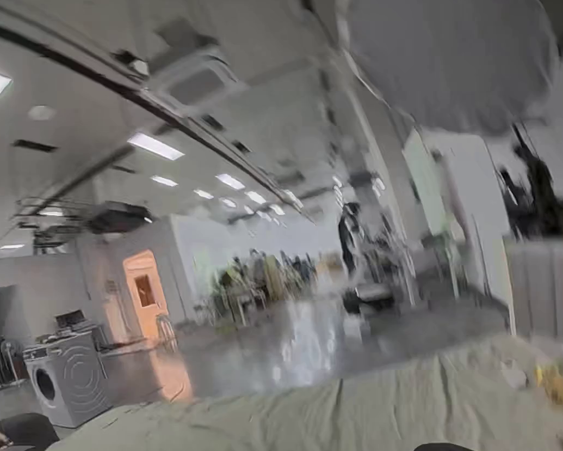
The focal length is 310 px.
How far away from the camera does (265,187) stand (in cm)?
786.4

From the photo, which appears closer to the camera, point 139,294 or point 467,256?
point 467,256

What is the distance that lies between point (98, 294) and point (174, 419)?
7189 millimetres

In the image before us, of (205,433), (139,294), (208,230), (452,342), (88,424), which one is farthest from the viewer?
(208,230)

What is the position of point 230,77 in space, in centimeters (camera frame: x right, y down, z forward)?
(-53.4, -181.1, 349.1)

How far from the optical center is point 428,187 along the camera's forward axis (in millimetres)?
4212

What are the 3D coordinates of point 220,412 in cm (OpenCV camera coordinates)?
(-22.7, 72.1, 102.8)

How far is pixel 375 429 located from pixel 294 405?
14.46 inches

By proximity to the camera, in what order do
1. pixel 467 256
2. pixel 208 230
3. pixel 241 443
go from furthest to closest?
pixel 208 230, pixel 467 256, pixel 241 443

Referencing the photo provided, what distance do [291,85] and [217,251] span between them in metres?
4.485

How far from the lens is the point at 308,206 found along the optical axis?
761.8 centimetres

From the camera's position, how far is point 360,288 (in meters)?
4.270

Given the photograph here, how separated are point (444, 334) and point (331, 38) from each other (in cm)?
574.0

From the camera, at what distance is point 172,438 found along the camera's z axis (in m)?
0.841

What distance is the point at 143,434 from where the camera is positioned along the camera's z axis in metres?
0.896

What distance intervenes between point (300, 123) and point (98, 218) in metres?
5.572

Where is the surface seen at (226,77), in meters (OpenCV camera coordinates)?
(-0.586, -1.800, 3.458)

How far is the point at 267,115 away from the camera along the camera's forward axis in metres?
8.022

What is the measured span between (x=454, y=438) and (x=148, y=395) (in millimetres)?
3246

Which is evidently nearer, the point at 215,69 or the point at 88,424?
the point at 88,424

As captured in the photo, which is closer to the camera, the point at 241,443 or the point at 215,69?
the point at 241,443

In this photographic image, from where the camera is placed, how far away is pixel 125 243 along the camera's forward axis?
24.071 feet

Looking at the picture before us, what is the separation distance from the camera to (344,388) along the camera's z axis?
40.47 inches
